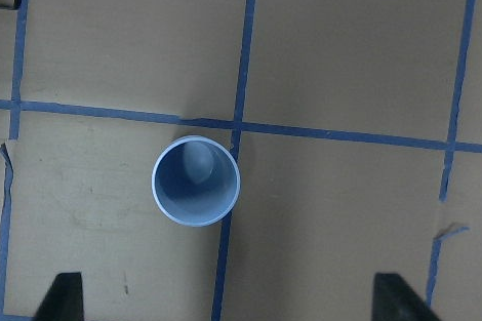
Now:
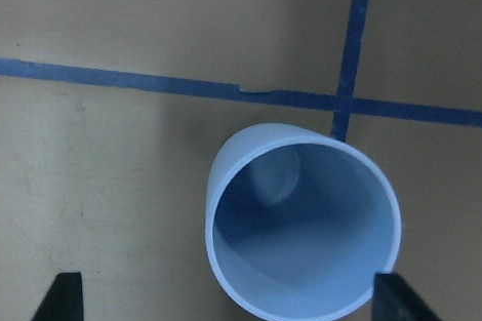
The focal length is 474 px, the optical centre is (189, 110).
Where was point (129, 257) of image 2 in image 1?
[119, 215]
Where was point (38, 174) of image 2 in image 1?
[66, 167]
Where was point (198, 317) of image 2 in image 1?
[159, 251]
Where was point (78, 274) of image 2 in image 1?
on the gripper
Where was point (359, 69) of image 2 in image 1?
[245, 105]
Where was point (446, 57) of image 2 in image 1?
[293, 98]
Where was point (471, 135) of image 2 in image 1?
[310, 141]
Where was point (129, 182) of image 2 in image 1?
[118, 171]
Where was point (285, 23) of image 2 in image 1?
[203, 81]
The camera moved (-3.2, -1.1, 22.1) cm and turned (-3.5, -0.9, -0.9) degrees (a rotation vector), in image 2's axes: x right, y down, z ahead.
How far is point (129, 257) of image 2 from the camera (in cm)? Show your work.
In image 1: (119, 215)
Lens distortion: small
Without the rotation = (119, 215) rotated by (3.5, 0.9, 0.9) degrees = (126, 184)
Disparity in y = 184 - 257 = -73 px
Pixels from centre = 184 - 110 = 74 px
Depth = (focal length × move down - pixels from centre × move ahead) / disparity = (474 × (-1.1) - 74 × 22.1) / (-73) = (-521.4 - 1635.4) / (-73) = -2156.8 / (-73) = 29.5 cm
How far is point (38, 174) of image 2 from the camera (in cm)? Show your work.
In image 1: (66, 167)
Lens distortion: small
Without the rotation = (66, 167) rotated by (3.5, 0.9, 0.9) degrees = (74, 136)
Disparity in y = 136 - 174 = -38 px
Pixels from centre = 136 - 110 = 26 px
Depth = (focal length × move down - pixels from centre × move ahead) / disparity = (474 × (-1.1) - 26 × 22.1) / (-38) = (-521.4 - 574.6) / (-38) = -1096 / (-38) = 28.8 cm
